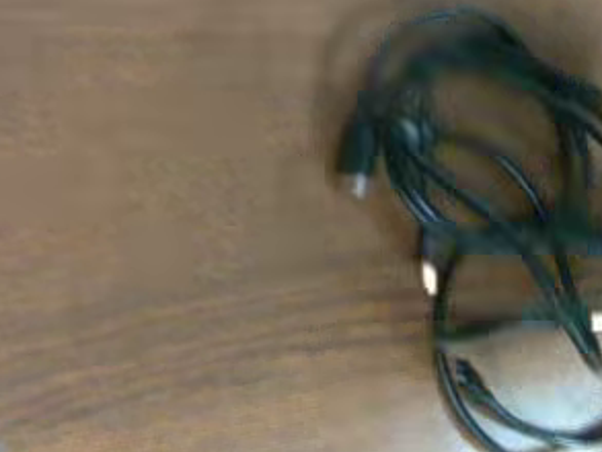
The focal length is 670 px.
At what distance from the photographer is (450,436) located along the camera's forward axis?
1.105ft

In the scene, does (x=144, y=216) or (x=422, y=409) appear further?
(x=422, y=409)

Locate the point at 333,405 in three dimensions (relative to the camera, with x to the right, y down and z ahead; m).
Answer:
(0.016, 0.085, 0.321)

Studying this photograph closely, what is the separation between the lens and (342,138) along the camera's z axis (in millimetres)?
341

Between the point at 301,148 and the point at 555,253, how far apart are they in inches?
6.10

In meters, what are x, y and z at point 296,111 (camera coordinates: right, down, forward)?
(-0.002, -0.058, 0.336)

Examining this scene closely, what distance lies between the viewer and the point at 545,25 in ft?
1.287

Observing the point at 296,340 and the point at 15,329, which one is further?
the point at 296,340

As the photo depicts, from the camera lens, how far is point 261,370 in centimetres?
31.3

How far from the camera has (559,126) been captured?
0.383m

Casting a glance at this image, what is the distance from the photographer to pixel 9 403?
0.918 feet

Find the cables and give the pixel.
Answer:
[510,272]

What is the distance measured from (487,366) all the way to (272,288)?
0.403 ft

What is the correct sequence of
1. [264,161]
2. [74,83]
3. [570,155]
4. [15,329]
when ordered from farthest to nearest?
1. [570,155]
2. [264,161]
3. [74,83]
4. [15,329]

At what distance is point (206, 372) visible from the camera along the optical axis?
12.03 inches

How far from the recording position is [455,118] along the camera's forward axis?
1.193 ft

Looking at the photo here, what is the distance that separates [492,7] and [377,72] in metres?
0.090

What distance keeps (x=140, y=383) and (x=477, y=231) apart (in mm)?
186
